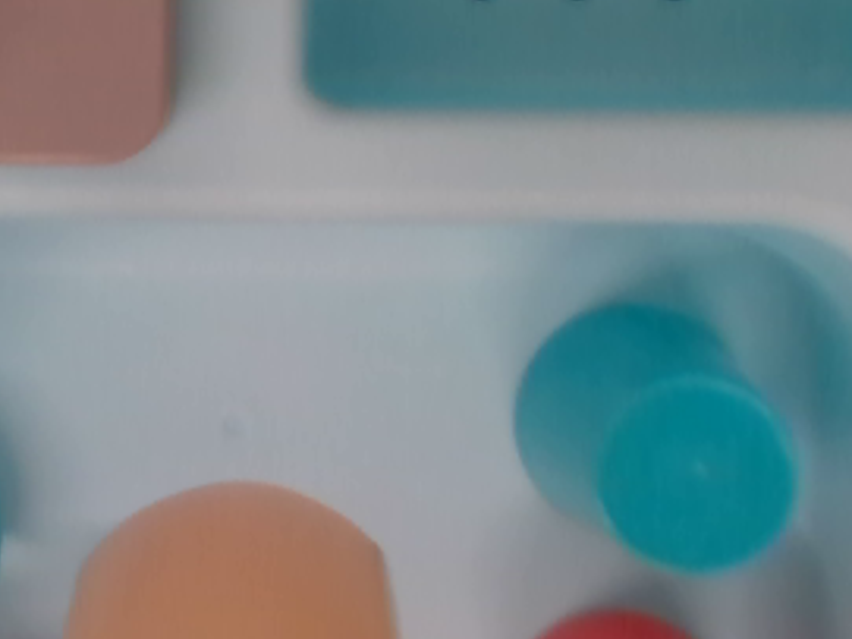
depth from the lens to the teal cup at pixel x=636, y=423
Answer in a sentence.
Its depth is about 29 centimetres.
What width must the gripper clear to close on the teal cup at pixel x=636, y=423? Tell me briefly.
Somewhere near 3 centimetres.
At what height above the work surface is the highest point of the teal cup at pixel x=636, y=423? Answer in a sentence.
It reaches 10 centimetres.
